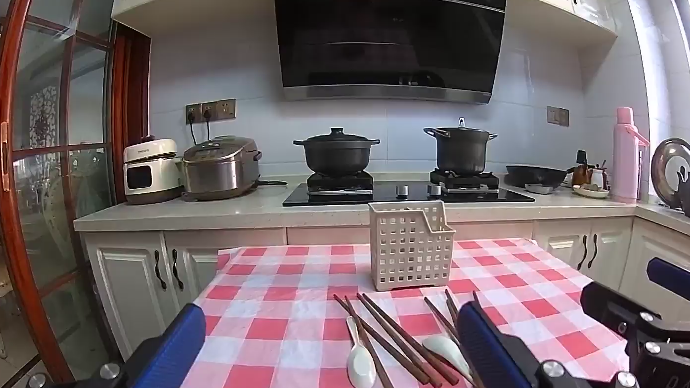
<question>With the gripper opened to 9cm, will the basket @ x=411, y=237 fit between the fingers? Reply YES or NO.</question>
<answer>NO</answer>
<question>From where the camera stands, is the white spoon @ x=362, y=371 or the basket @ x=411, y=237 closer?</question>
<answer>the white spoon</answer>
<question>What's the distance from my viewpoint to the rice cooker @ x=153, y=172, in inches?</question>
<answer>38.5in</answer>
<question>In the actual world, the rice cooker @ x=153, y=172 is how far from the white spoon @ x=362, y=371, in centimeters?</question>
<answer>101.8cm</answer>
